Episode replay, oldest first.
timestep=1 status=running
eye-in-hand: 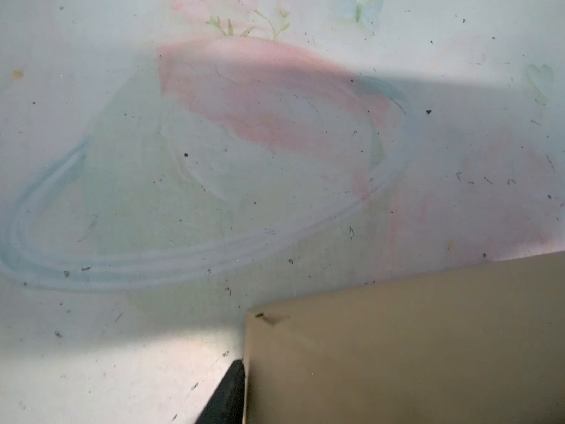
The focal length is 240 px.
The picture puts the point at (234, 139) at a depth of 0.16 metres.
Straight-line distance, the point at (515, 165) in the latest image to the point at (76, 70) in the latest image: 0.34 metres.
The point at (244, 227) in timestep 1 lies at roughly 0.15 metres from the camera.
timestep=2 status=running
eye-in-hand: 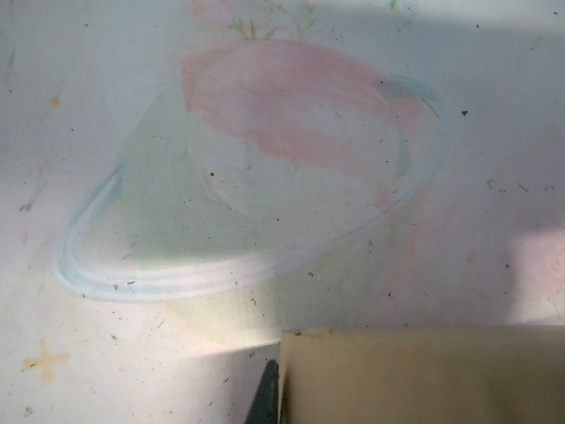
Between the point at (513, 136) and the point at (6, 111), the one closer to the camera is the point at (6, 111).
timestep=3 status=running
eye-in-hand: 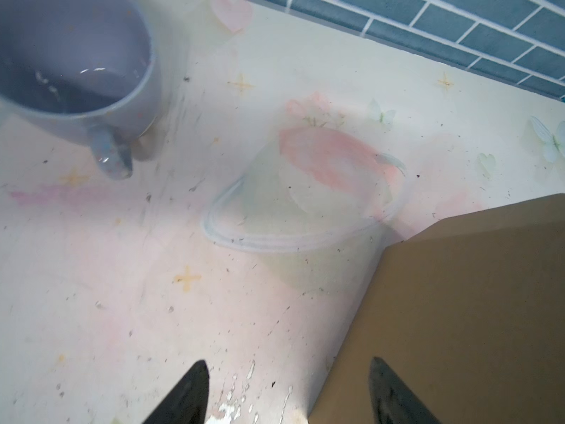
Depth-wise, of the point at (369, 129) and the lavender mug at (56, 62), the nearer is the lavender mug at (56, 62).
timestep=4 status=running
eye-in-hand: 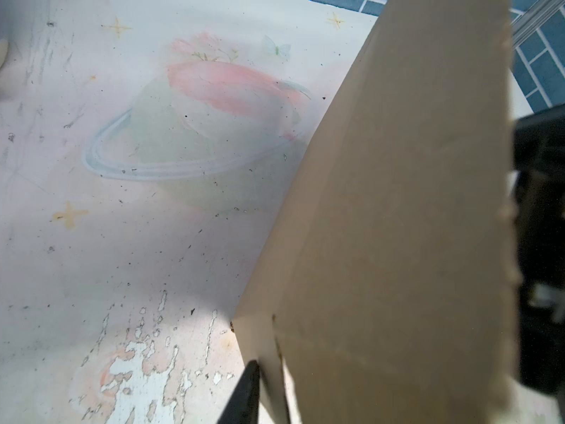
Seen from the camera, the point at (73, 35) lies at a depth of 0.28 metres.
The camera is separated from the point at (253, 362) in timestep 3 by 0.23 metres.
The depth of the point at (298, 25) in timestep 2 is 0.17 metres.
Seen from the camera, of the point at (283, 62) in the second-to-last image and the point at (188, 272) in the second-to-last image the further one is the point at (283, 62) in the second-to-last image.
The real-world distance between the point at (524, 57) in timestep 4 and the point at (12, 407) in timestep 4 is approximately 1.04 metres.
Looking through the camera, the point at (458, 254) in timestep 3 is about 0.18 metres away.
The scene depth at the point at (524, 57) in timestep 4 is 0.62 metres.
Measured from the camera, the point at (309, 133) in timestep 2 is 0.17 metres away.
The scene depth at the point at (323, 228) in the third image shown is 0.28 metres.
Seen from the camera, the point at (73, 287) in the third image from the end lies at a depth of 0.15 metres.
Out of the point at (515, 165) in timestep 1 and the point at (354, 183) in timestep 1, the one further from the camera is the point at (515, 165) in timestep 1.
